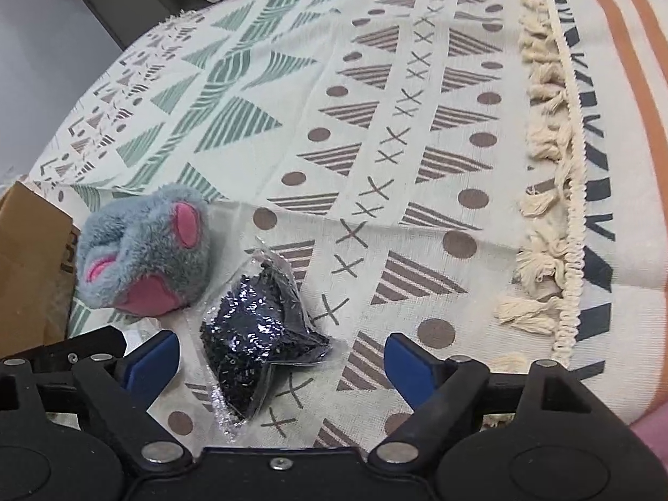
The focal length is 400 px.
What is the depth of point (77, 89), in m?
1.463
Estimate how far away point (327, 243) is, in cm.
23.3
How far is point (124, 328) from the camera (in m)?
0.275
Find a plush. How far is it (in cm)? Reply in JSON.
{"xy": [147, 253], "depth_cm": 22.1}
